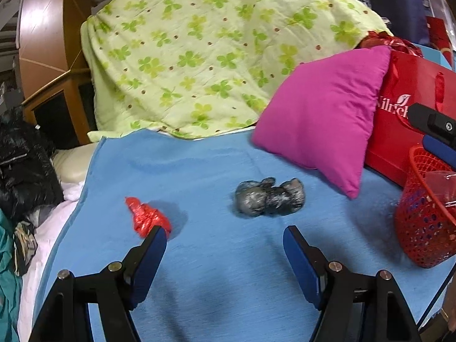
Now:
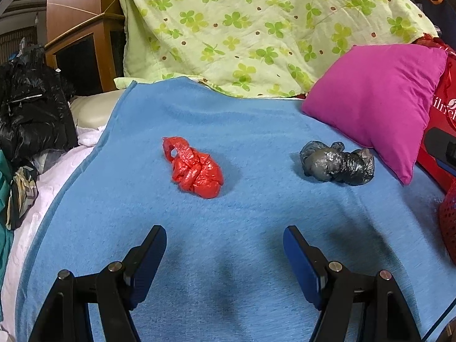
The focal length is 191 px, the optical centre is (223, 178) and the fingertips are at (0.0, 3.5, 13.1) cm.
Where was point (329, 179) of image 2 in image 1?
[259, 214]
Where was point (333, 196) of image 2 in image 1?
[263, 228]
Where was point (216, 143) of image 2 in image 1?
[169, 193]
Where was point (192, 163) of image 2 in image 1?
[144, 217]
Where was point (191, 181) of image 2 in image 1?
[145, 231]
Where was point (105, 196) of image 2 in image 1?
[90, 245]
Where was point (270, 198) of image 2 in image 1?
[207, 238]
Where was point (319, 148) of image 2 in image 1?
[249, 188]
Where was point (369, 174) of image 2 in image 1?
[297, 203]
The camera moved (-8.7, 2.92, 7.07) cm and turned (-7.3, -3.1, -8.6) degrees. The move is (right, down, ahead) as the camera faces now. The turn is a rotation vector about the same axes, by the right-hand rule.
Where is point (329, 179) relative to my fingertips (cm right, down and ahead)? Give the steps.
Match in image 1: (259, 214)
Lens distortion: too large to triangulate
Estimated depth ≈ 25.6 cm
Right of the camera ≈ 16.0 cm
Down from the camera ≈ 0.2 cm
Offset = (right, down, depth) - fingertips = (16.0, 0.2, 25.6) - (0.0, 3.5, 13.1) = (16.0, -3.3, 12.5) cm
Between the fingers? no
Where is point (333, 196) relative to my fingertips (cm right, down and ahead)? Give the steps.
Match in image 1: (263, 228)
Lens distortion: too large to triangulate
Estimated depth ≈ 24.5 cm
Right of the camera ≈ 16.0 cm
Down from the camera ≈ 2.6 cm
Offset = (right, down, depth) - fingertips = (16.0, 2.6, 24.5) - (0.0, 3.5, 13.1) = (16.0, -0.9, 11.4) cm
Between the fingers? no
